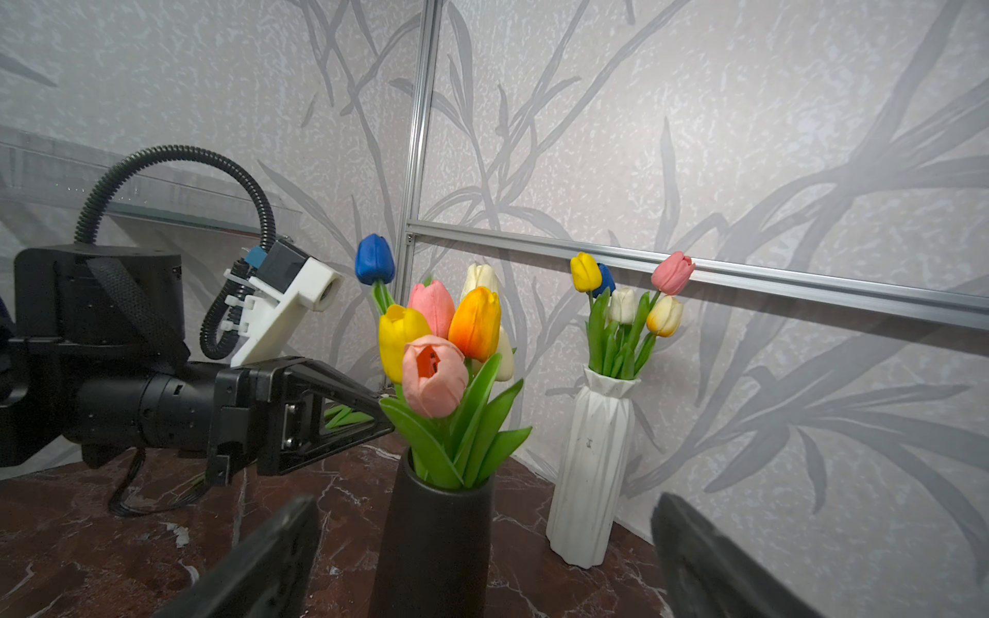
If we want the black vase @ (430, 578) and the white vase @ (592, 466) less likely to touch, which way should the white vase @ (592, 466) be nudged sideways in the picture, right or left? -> right
If the white vase @ (592, 466) were moved to exactly where the black vase @ (430, 578) is, would it look smaller in the photo? -> no
Suppose a person claims the black vase @ (430, 578) is farther from the lens than the white vase @ (592, 466). Is that person right or wrong? -> wrong
If a spotlight sweeping sideways lit the white vase @ (592, 466) first and then the black vase @ (430, 578), which way was it moving, right or left? -> left
